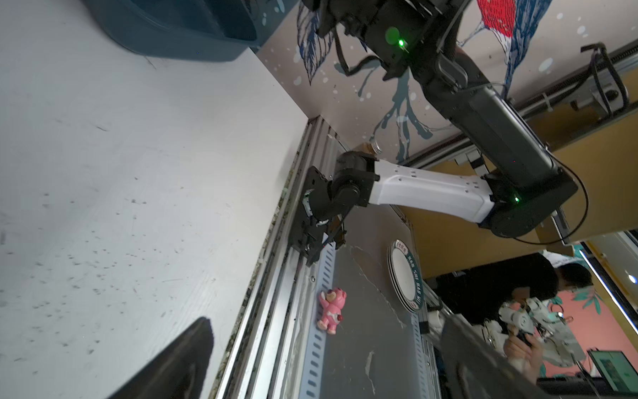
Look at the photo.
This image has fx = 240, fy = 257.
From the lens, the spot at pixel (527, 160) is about 0.31 metres away.
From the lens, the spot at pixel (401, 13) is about 0.24 metres away.
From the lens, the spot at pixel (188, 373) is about 0.08 metres away.
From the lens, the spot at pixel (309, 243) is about 0.43 metres away.
